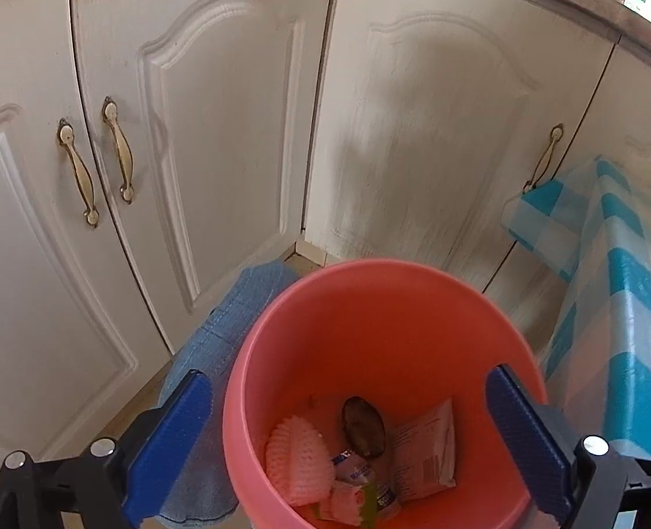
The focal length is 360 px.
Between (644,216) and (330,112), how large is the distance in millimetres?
524

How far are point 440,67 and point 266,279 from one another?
0.41 metres

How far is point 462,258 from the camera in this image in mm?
635

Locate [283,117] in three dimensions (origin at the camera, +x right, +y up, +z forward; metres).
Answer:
(-0.072, 0.243, 0.556)

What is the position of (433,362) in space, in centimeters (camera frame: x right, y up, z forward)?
(10.0, -9.1, 31.3)

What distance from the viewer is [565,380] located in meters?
0.20

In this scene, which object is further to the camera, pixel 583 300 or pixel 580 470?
pixel 583 300

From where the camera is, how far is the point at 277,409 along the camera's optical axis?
1.156ft

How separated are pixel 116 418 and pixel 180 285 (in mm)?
299

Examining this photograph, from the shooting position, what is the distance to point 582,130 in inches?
14.88

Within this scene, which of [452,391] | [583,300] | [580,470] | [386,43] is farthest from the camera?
[386,43]

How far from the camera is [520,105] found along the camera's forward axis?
1.363ft

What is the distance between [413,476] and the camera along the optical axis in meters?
0.31

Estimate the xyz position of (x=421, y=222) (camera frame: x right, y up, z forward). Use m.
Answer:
(0.175, 0.077, 0.639)

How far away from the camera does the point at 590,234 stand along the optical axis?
27.8 centimetres

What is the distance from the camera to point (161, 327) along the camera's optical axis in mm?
545

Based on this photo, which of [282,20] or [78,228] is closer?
[78,228]

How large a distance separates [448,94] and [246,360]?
0.47 m

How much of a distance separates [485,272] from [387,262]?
1.425ft

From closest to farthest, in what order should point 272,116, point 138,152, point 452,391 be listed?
point 452,391 → point 138,152 → point 272,116

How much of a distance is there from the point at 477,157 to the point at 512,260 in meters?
0.20

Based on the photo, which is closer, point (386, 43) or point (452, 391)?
point (452, 391)

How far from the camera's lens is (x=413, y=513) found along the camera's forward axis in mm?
282
